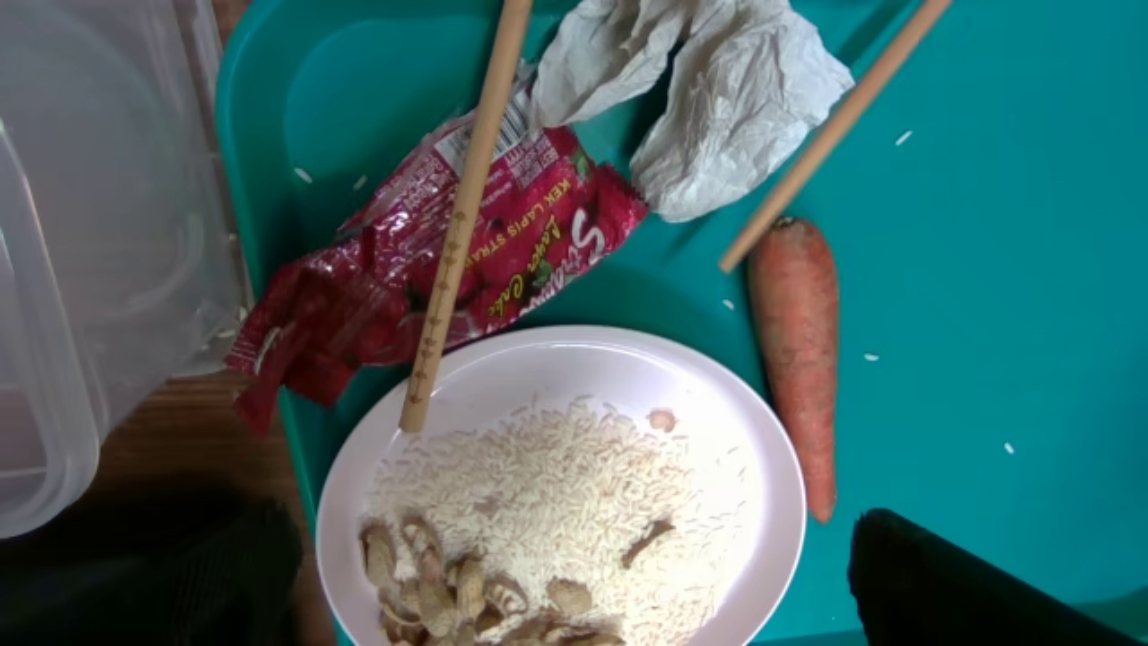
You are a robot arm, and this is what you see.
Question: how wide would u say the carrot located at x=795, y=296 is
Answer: 2.4 centimetres

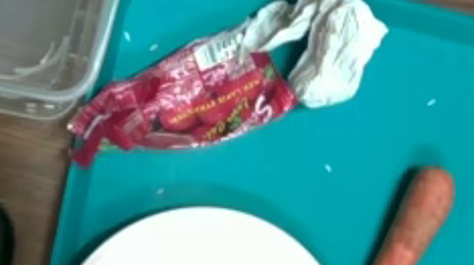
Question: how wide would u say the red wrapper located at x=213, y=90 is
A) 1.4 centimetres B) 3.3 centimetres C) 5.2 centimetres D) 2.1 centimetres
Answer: C)

